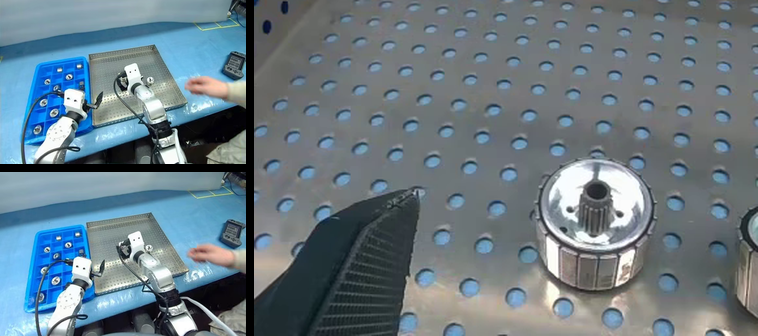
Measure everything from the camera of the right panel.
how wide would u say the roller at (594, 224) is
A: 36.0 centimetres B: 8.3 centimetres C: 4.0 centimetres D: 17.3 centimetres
C: 4.0 centimetres
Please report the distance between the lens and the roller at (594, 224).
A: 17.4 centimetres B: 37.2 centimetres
A: 17.4 centimetres
